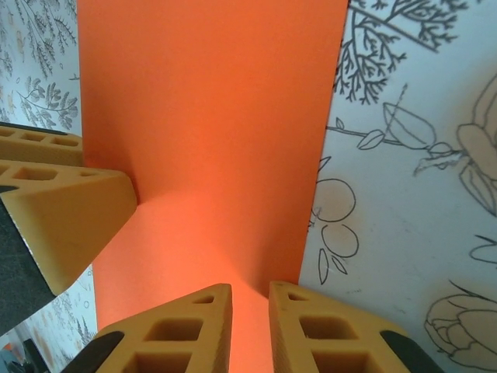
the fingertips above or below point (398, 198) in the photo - below
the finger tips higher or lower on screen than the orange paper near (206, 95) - lower
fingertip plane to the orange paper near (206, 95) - 25 mm
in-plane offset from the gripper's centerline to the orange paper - 13 mm left, then 56 mm up
